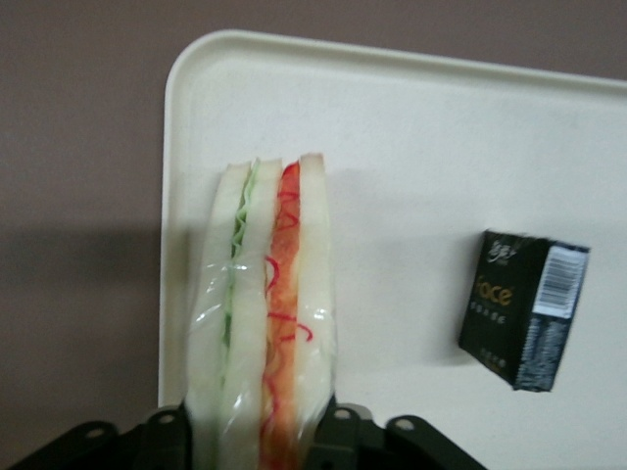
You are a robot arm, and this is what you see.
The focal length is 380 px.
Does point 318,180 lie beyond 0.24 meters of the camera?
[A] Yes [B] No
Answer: B
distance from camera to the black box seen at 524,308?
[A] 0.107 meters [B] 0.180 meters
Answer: B
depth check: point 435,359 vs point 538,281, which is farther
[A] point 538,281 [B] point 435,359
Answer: B
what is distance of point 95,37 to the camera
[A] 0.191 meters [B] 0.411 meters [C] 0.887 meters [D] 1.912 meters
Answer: A
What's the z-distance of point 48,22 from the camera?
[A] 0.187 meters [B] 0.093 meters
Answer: A
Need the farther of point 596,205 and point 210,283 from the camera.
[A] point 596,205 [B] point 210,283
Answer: A
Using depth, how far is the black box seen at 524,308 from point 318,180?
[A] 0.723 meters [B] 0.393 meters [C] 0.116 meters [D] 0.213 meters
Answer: C
